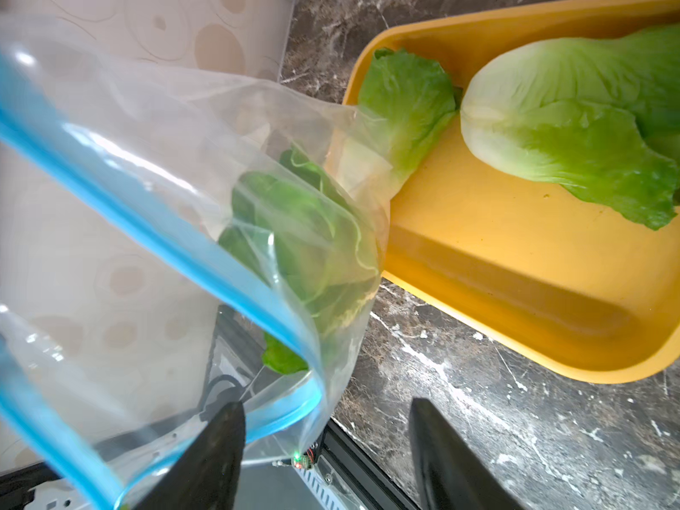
The approach depth from the fingertips to the yellow tray located at <598, 294> is about 14.8 cm.
Laterally, the yellow tray located at <598, 294> lies away from the gripper tips by 23.7 cm right.
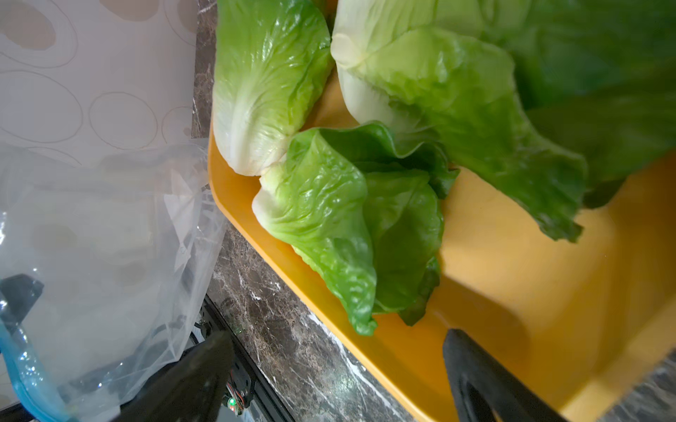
The approach depth from the fingertips to the yellow tray located at <567, 309> is about 3.0 cm.
Laterally, the yellow tray located at <567, 309> lies away from the gripper tips by 12.5 cm right.
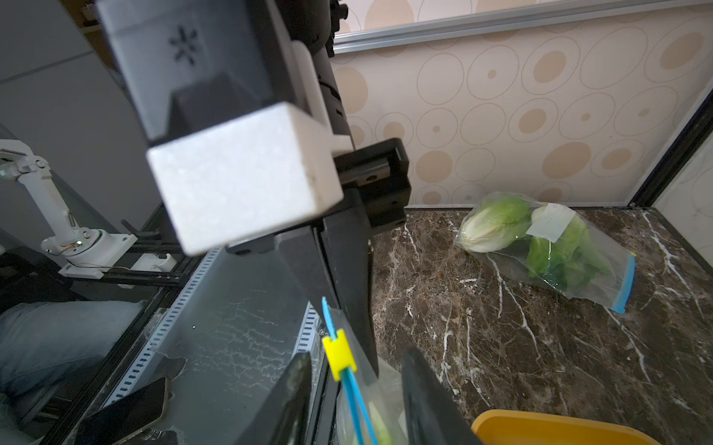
The approach depth from the fingertips to the yellow tray located at <501, 427> is about 14.1 cm.
Laterally, the yellow tray located at <501, 427> lies away from the gripper tips by 21.5 cm right.
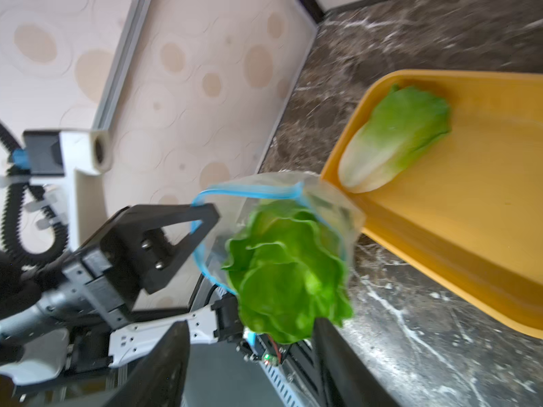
The approach depth from the fingertips to the yellow tray located at <476, 214> is about 22.4 cm.
Laterally, the yellow tray located at <476, 214> lies away from the gripper tips by 32.2 cm right.
